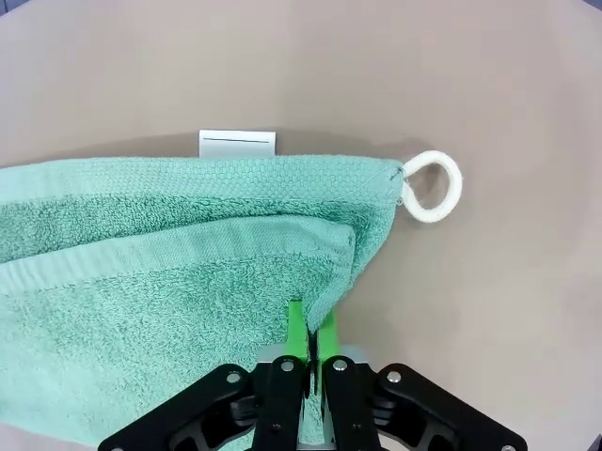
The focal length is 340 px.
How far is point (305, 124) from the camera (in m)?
0.130
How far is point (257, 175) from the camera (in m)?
0.122
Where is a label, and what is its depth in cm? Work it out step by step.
Pixel: (237, 143)
Edge pixels: (198, 144), (275, 144)
Size in the image = 275 − 198 = 77 px
Actual size ≈ 3.1 cm
Distance from the camera = focal length × actual size / size in the image = 340 × 3.1 / 77 = 13.7 cm
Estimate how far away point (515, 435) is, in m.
0.066
